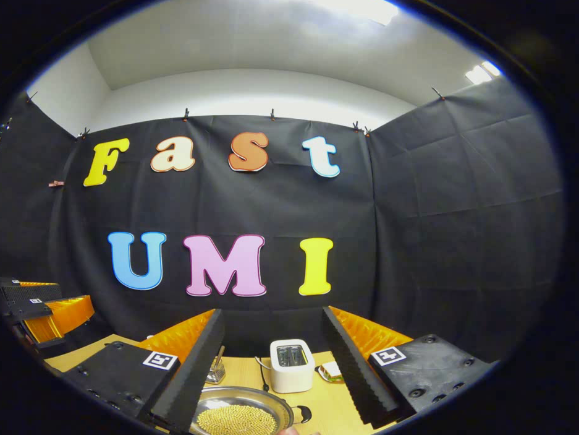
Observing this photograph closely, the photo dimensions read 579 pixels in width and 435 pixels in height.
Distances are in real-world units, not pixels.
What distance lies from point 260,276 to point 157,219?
1.924ft

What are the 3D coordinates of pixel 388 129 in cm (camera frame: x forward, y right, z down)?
(105.1, 65.2, -63.7)

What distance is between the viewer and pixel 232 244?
867 millimetres

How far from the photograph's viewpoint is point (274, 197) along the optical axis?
967 mm

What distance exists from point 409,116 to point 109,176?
1.780 metres

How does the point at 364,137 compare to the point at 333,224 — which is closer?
the point at 333,224

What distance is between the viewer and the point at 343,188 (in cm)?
106.2

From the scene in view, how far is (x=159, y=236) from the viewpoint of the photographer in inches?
30.96

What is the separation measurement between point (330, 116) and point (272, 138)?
0.696 meters

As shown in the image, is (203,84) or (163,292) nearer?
(163,292)

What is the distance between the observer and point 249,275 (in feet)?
2.772

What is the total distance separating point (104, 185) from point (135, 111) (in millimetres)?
668

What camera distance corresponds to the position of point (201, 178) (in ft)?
2.980

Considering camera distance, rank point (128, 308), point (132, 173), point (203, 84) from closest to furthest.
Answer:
1. point (128, 308)
2. point (132, 173)
3. point (203, 84)

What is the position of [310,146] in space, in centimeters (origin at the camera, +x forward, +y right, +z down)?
(108.8, 13.0, -46.8)

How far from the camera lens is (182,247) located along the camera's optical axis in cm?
80.7

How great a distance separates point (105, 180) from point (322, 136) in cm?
131.0

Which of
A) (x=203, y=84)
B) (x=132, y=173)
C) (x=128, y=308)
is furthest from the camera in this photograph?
(x=203, y=84)

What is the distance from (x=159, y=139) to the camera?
2.926 feet

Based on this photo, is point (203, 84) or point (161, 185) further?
point (203, 84)

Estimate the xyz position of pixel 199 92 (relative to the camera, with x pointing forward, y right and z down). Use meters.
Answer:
(1.115, -0.653, -1.098)

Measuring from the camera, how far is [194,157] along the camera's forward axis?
92.8cm

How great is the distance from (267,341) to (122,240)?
912 mm
